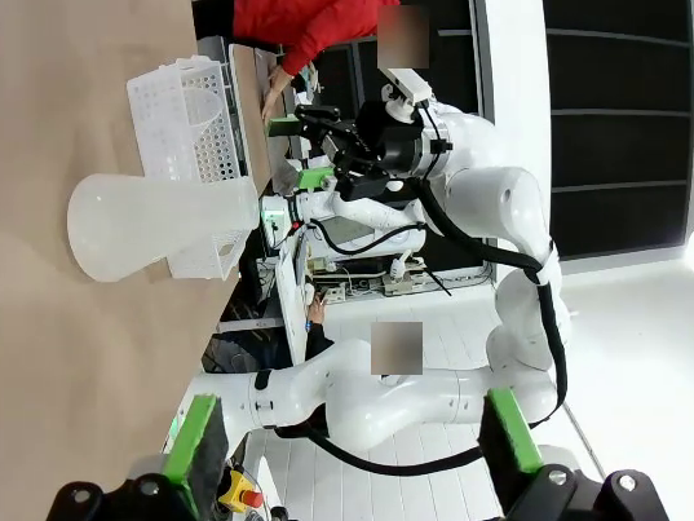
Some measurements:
what is distance of pixel x=639, y=151 to the camera
1) 4.47m
2) 9.73m
1) 4.47m
Distance of pixel x=575, y=204 relative to pixel x=639, y=151?
1) 1.02m
2) 0.26m
3) 0.52m
4) 1.99m
1) 1.02m
Which one's nearer, pixel x=683, y=432 or pixel x=491, y=88?
1) pixel x=491, y=88
2) pixel x=683, y=432
2) pixel x=683, y=432
